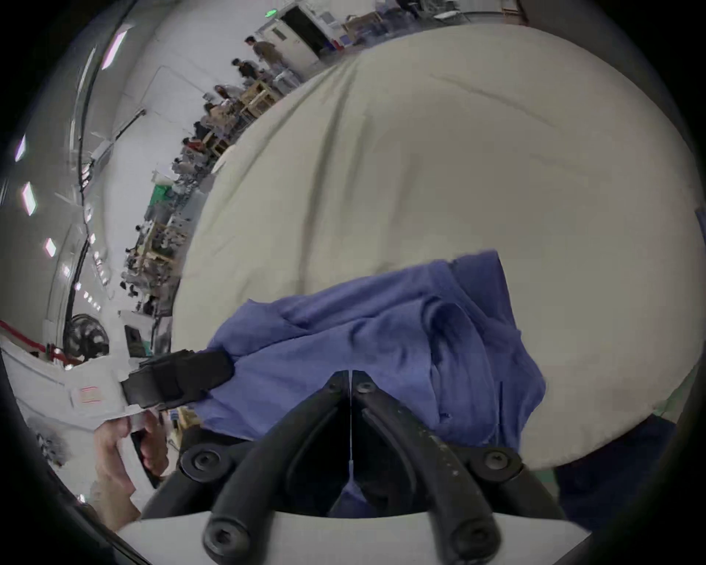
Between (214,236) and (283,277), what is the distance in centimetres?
43.8

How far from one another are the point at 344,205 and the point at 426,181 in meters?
0.11

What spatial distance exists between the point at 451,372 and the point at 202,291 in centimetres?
60.8

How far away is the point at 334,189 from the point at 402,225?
0.446 ft

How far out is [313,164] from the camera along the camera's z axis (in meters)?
0.35

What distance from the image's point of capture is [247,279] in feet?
1.16

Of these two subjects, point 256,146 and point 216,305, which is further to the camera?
point 256,146

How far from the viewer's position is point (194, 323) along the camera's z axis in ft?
1.53

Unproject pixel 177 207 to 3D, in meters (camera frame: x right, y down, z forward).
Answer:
(-5.915, -2.554, 5.100)

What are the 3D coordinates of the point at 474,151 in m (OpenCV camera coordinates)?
(0.149, -0.161, 0.195)

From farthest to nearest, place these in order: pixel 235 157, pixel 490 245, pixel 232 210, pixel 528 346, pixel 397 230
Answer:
pixel 235 157
pixel 232 210
pixel 397 230
pixel 490 245
pixel 528 346

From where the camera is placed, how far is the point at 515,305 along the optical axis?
0.14 m

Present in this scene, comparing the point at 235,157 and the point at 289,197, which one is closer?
the point at 289,197

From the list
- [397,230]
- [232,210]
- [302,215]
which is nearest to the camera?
[397,230]

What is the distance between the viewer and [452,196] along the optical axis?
197 millimetres

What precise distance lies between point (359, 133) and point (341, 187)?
0.13 m

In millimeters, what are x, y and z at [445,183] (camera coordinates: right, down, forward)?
(105, -113, 205)

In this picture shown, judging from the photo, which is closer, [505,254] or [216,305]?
[505,254]

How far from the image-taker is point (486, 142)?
18.8 cm

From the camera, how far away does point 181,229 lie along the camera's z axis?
3297mm

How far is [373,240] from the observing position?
0.768 feet

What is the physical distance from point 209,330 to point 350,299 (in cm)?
38.9

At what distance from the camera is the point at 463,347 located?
13.9 cm
